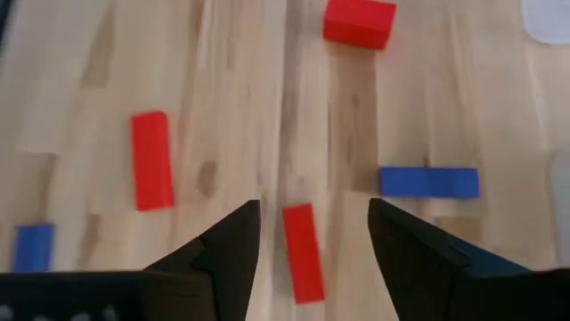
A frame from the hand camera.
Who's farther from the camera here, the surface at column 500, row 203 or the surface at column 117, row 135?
the surface at column 117, row 135
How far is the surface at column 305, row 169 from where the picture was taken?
approximately 25.4 cm
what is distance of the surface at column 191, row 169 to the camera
approximately 26.3 cm
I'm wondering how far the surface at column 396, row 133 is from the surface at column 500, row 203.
approximately 10.0 cm
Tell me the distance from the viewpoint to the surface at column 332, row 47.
approximately 27.7 cm
